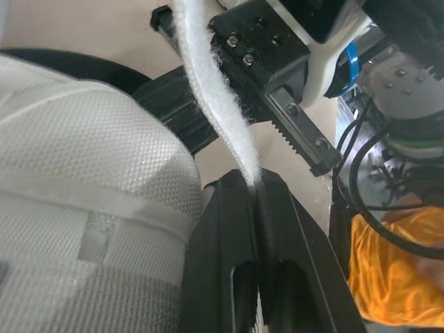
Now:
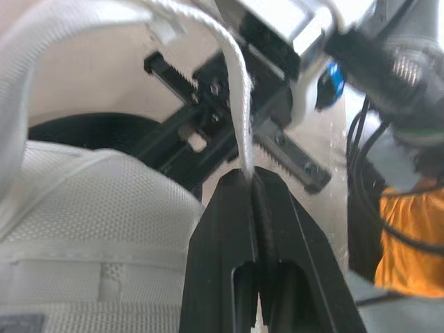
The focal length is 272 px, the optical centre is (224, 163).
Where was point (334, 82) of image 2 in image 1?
[350, 69]
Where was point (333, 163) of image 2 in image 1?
hidden
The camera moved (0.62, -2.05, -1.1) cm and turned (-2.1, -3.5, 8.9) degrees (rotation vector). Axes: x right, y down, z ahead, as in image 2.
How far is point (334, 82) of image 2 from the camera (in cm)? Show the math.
In image 1: (350, 69)
Lens distortion: small
Without the rotation = (350, 69) rotated by (2.1, 3.5, -8.9) degrees = (355, 34)
Disparity in y = 34 - 82 = -48 px
Pixels from centre = 34 - 163 = -129 px
Depth = (focal length * move down - pixels from centre * move ahead) / disparity = (272 * (-2.05) - (-129) * (-1.1)) / (-48) = (-557.6 - 141.9) / (-48) = -699.5 / (-48) = 14.6 cm
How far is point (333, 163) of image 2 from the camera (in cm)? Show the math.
In image 1: hidden, so can't triangulate
Depth ≈ 31.3 cm
